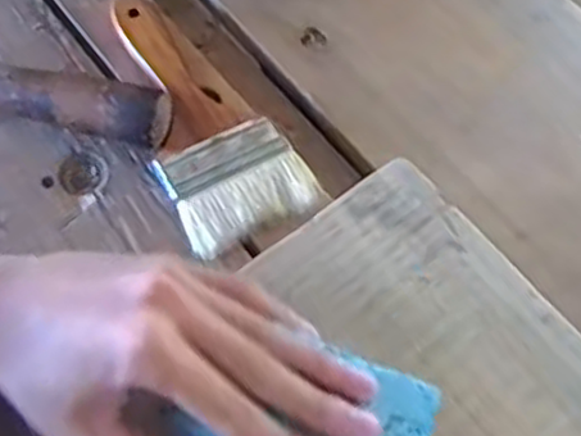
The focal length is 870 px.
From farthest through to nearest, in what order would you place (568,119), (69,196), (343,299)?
1. (568,119)
2. (69,196)
3. (343,299)

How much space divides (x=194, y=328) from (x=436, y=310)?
0.132 metres

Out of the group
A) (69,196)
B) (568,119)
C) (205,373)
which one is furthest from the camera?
(568,119)

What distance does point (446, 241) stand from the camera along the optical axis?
1.458ft

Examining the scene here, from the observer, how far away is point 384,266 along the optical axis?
43.5 centimetres

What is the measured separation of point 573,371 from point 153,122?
9.49 inches

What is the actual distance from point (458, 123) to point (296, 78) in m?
0.099

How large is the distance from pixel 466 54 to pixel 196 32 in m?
0.171

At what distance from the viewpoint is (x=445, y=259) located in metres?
0.439

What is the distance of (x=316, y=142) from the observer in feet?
1.780

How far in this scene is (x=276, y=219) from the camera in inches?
18.73

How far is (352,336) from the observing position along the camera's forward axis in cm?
41.6

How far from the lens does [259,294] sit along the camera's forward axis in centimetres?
39.5

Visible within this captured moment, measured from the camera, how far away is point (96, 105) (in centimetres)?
47.7

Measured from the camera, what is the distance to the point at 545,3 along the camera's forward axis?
58.2cm

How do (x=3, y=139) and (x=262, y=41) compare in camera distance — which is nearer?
(x=3, y=139)

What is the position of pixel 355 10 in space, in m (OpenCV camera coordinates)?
(0.042, -0.134, 0.565)

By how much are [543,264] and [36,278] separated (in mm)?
272

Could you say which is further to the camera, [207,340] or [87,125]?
[87,125]

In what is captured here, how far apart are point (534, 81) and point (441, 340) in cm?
20.6

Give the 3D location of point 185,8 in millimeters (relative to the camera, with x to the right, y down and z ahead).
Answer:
(-70, -140, 571)

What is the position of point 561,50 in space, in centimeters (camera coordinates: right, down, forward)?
(16.8, -10.6, 56.2)

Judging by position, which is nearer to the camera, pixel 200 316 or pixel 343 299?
pixel 200 316
